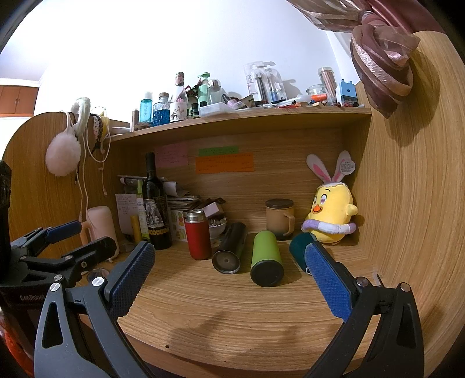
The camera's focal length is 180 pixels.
1. Turn this photo 90° to the right: does the green tumbler end up below or above the red flask?
[1] below
[2] above
[1] below
2. Using a depth slice that isolates whichever of the tan mug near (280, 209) and the green tumbler is nearer, would the slice exclude the green tumbler?
[1] yes
[2] no
[2] no
3. Suppose a radar at the camera lens pinged once. Would the echo off the green tumbler arrive before the echo off the tan mug?
[1] no
[2] yes
[2] yes
